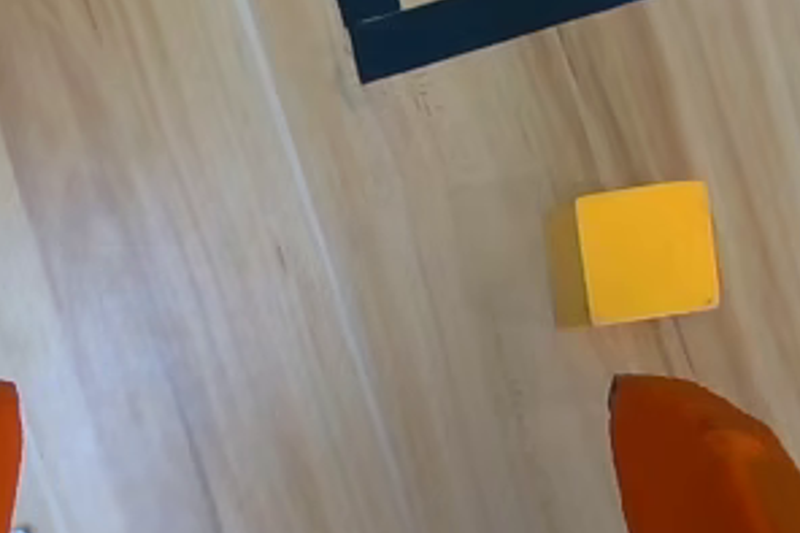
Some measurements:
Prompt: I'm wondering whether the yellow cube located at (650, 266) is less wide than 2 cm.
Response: No

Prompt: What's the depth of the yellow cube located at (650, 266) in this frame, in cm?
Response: Roughly 31.0 cm

